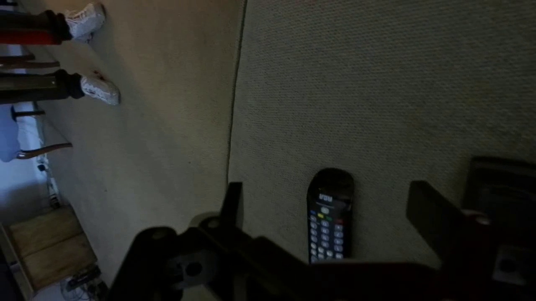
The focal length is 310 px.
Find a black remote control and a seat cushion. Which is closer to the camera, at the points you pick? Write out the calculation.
Black remote control: pixel (326, 228), depth ≈ 31.2 cm
Seat cushion: pixel (369, 104), depth ≈ 28.0 cm
Depths: 28.0 < 31.2
Closer to the camera: seat cushion
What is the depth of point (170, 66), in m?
1.202
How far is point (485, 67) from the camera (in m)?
0.219
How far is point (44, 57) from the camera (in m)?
2.057
